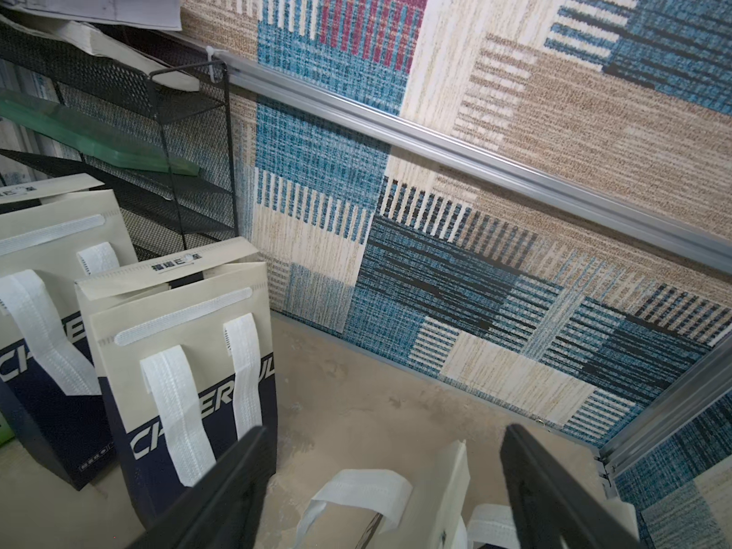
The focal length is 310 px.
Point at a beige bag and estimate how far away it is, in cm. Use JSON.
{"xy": [23, 252], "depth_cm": 24.1}
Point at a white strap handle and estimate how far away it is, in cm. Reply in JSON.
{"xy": [377, 490], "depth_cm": 20.9}
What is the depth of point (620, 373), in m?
0.530
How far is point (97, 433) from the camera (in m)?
0.328
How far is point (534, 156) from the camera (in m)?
0.408
